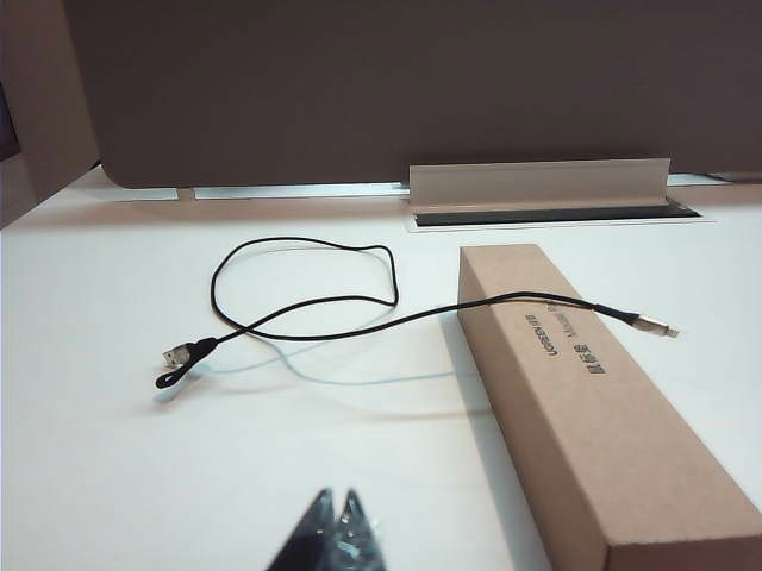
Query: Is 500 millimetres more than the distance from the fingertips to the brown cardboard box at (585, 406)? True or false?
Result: True
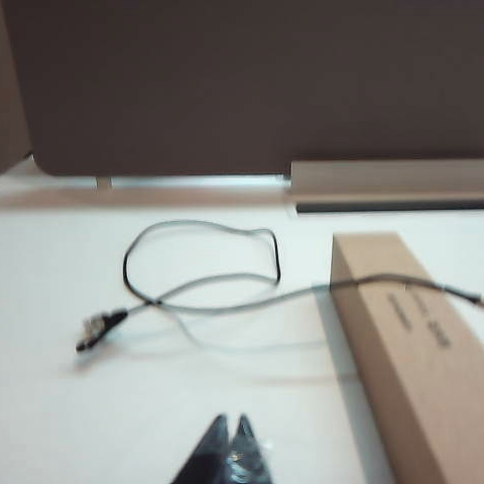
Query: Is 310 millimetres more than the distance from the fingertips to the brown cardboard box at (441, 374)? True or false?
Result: True
